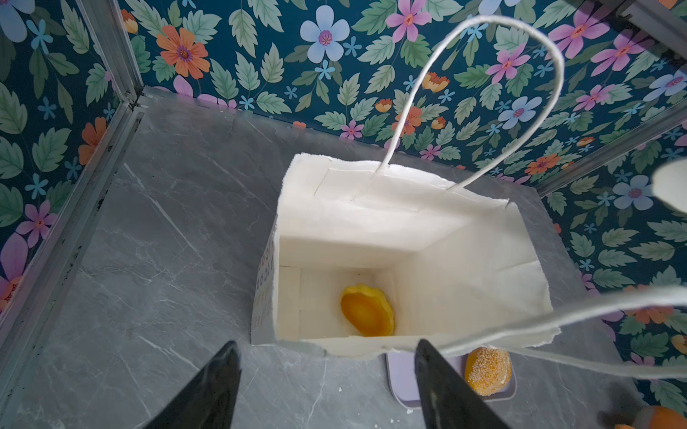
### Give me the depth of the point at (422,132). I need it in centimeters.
around 62.6 cm

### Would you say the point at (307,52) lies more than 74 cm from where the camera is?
no

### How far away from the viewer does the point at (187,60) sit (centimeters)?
around 46.0 cm

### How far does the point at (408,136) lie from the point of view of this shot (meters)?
around 0.636 m

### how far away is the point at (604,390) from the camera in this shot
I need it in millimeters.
around 522 mm

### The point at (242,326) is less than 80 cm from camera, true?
yes

